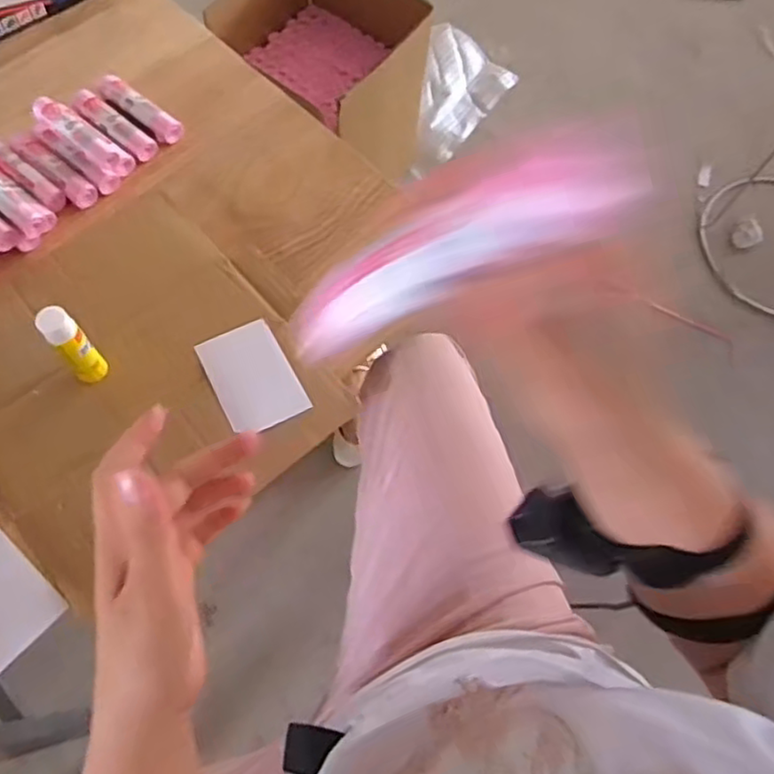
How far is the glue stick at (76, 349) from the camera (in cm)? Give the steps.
Opposite edges: (41, 308), (102, 380)
Actual size ≈ 9.1 cm
Apparent size = sqrt((102 - 41)^2 + (380 - 308)^2) = 94 px
Focal length ≈ 670 px
Distance from the camera = focal length * actual size / apparent size = 670 * 9.1 / 94 = 64.9 cm
